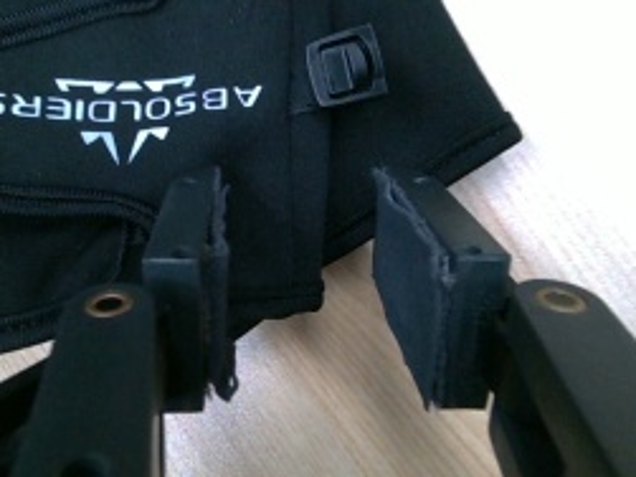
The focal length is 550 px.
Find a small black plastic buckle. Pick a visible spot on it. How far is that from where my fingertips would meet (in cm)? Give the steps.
Where the fingertips would meet: at (295, 214), depth ≈ 11.2 cm
Small black plastic buckle: at (345, 62), depth ≈ 9.4 cm
Ahead = object depth - fingertip depth = 9.4 - 11.2 = -1.8 cm
Right of the fingertips ≈ 0.7 cm
Down from the fingertips ≈ -2.7 cm
Distance = √(ahead² + right² + down²) = √((-1.8)² + 0.7² + (-2.7)²) = 3.3 cm
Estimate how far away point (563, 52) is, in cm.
11.5
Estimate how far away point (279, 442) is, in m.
0.118
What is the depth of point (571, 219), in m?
0.112
